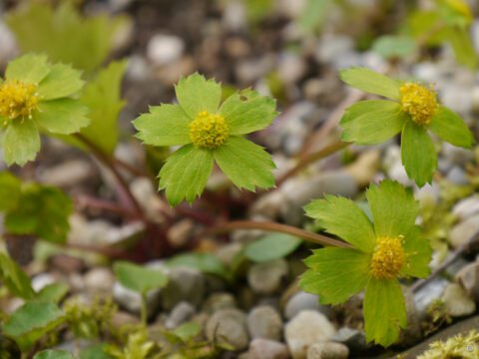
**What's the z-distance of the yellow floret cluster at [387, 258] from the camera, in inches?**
6.9 in.

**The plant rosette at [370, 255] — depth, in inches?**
7.0 in.

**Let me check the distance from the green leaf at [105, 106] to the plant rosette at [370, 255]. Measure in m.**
0.094 m.

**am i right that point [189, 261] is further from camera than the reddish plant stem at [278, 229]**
Yes.

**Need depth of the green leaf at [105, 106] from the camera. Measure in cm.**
22.1 cm.

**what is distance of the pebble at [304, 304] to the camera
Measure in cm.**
21.1 cm.

